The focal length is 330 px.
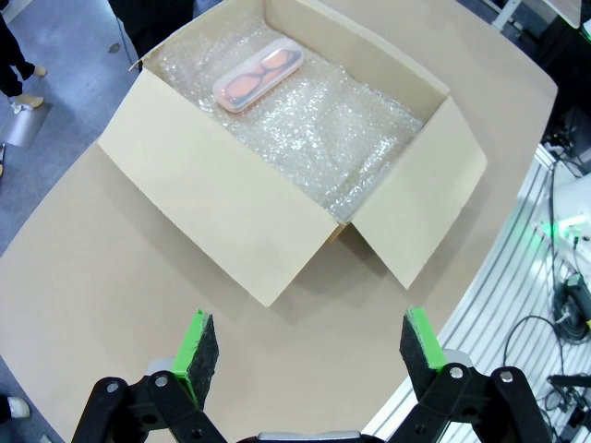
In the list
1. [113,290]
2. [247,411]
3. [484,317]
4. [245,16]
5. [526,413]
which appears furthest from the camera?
[484,317]

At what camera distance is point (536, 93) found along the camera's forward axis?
577mm

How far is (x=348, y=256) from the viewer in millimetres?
453

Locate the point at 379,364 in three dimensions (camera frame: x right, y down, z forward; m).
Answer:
(0.113, 0.186, 0.418)

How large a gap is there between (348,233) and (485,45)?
56.8 centimetres

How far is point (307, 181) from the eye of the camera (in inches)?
18.15

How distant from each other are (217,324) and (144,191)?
0.197 m

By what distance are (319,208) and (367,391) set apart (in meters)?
0.258

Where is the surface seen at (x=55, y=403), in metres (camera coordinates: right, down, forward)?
(-0.361, 0.267, 0.359)

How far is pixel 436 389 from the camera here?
84mm

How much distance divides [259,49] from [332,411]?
567mm

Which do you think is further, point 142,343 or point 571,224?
point 571,224

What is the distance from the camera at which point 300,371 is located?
410 mm

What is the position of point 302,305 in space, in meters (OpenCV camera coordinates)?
(0.009, 0.103, 0.432)

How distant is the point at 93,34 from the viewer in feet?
5.256

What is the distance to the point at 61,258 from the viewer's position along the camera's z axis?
41.9 centimetres

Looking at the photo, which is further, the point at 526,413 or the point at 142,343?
the point at 142,343

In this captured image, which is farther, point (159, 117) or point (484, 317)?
point (484, 317)

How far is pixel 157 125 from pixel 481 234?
502 millimetres

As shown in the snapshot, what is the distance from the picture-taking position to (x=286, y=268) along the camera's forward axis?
14.50 inches

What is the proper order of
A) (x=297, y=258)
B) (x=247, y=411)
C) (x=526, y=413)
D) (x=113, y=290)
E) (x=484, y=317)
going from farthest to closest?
1. (x=484, y=317)
2. (x=113, y=290)
3. (x=247, y=411)
4. (x=297, y=258)
5. (x=526, y=413)

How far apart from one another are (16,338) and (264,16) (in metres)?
0.691

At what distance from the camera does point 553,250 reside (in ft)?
2.076
